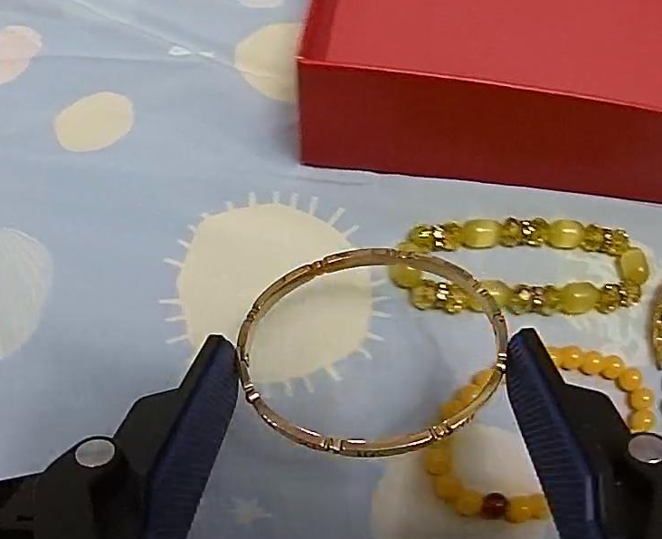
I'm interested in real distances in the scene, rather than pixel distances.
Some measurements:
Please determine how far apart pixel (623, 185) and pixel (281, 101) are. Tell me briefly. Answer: Going straight from pixel (623, 185) to pixel (281, 101) covers 13.6 cm.
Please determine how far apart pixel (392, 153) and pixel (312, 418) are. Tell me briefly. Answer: Going straight from pixel (392, 153) to pixel (312, 418) covers 9.1 cm.
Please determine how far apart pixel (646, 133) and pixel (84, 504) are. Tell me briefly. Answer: Going straight from pixel (646, 133) to pixel (84, 504) covers 18.2 cm.
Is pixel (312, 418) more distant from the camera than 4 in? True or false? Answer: True.
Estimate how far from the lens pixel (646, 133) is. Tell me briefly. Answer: The distance between the lens and pixel (646, 133) is 15.9 cm.
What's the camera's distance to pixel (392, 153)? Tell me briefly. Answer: Pixel (392, 153) appears at a camera distance of 18.5 cm.
